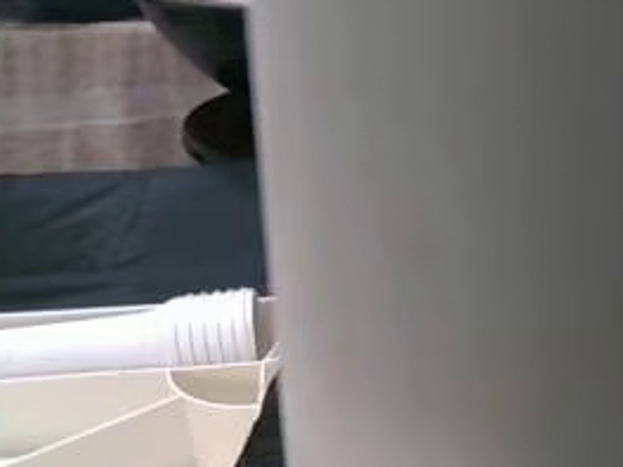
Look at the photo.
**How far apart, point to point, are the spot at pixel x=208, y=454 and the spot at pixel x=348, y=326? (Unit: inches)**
about 10.9 in

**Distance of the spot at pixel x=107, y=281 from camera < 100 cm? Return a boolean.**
true

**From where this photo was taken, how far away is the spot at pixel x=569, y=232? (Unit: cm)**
about 4.9 cm

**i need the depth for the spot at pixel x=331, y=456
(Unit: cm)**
about 6.4 cm

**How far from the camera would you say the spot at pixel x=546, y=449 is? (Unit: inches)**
about 2.1 in

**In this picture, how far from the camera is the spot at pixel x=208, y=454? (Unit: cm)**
about 32.5 cm

